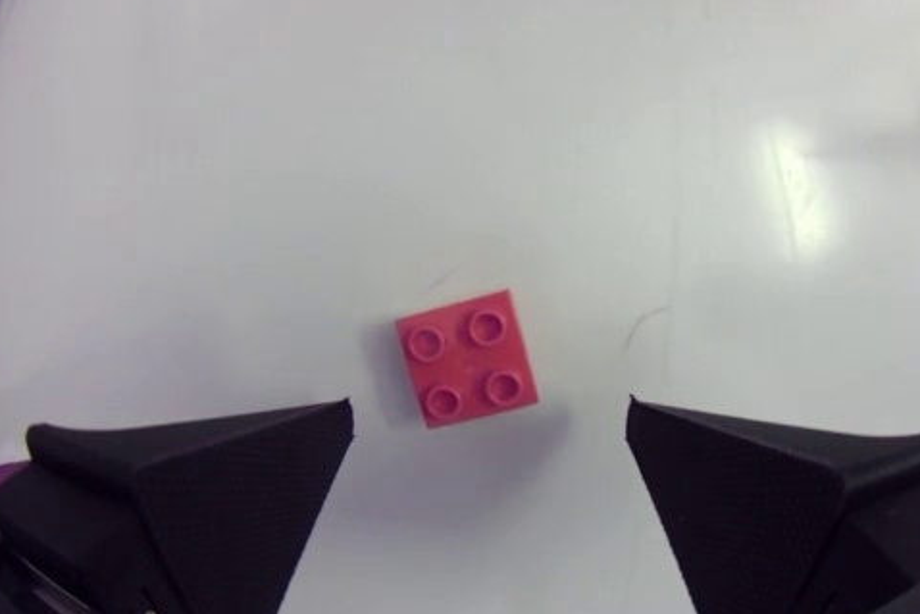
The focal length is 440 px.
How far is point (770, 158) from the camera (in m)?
0.125
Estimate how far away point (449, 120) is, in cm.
13.0
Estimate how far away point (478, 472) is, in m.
0.136
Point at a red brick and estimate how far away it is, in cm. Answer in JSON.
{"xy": [466, 360], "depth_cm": 11.6}
